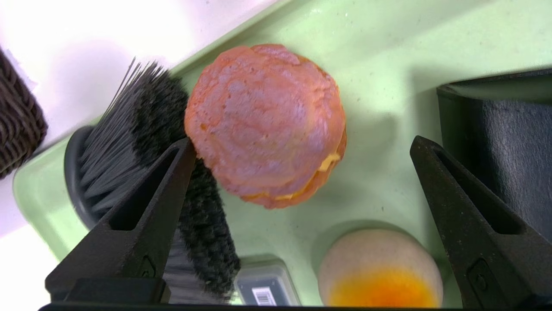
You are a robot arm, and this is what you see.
Operator: How far do you reckon pixel (369, 159) is from pixel (487, 75) in m? Digits only.
Robot: 0.066
Operator: How far do you reckon the black pouch at pixel (495, 146) is from the cream puff at pixel (265, 125) in m? Digits only.
Robot: 0.084
Operator: How far do you reckon pixel (48, 19) is from the brush bristles at pixel (142, 129) in m? Digits only.
Robot: 0.129
Operator: How far do you reckon pixel (266, 116) is from pixel (49, 61) in m? Digits only.
Robot: 0.183
Operator: How far do you reckon pixel (374, 41) is from pixel (114, 280) in m? Digits only.
Robot: 0.139
Operator: How far is the black pouch at pixel (495, 146) from me, looking through this camera in m? Digits only.
Robot: 0.100
Operator: What depth does the camera see the cream puff at pixel (265, 125) at in m? Digits only.
Robot: 0.107
